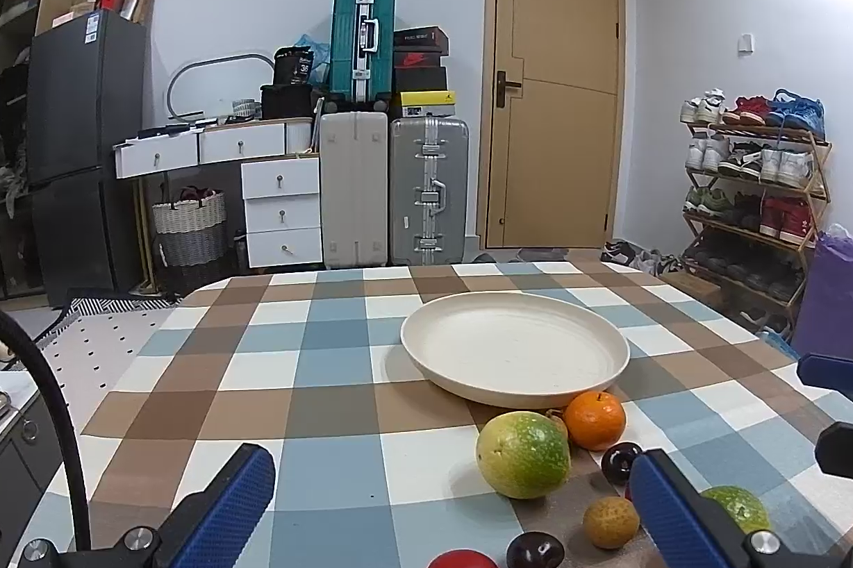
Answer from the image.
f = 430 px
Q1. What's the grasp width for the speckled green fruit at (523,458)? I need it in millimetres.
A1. about 49mm

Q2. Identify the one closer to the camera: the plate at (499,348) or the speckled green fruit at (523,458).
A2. the speckled green fruit

